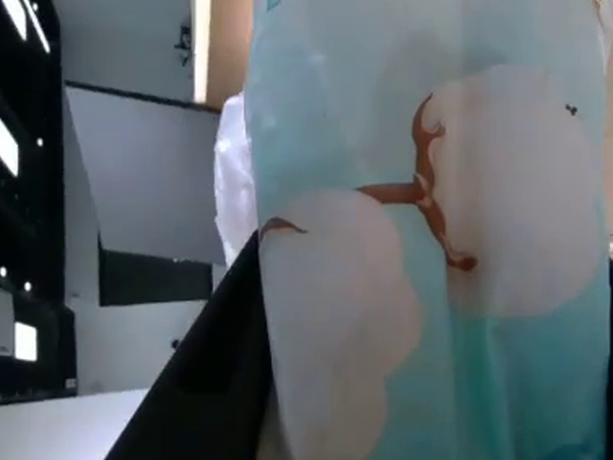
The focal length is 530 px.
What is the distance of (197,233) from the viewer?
4.282 ft

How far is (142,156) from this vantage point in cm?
111.0

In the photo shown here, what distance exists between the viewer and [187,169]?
3.737 ft

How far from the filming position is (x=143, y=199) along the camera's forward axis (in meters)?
1.21

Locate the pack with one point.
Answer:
[431,288]

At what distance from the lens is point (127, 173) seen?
1142 millimetres
